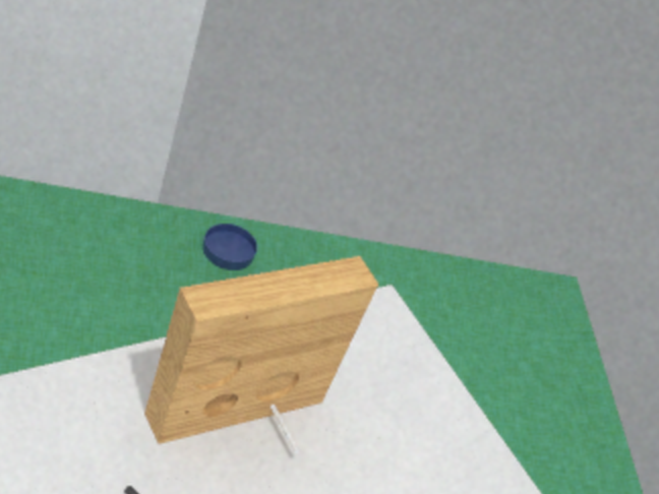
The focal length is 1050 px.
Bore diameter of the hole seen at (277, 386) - 1.9 inches
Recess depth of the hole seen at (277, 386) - 0.3 inches
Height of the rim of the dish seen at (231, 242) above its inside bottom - 0.4 inches
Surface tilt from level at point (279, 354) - 90 deg
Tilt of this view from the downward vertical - 49 deg
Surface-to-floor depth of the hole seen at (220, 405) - 0.4 inches
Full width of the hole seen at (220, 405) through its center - 1.5 inches
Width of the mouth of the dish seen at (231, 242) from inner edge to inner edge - 2.4 inches
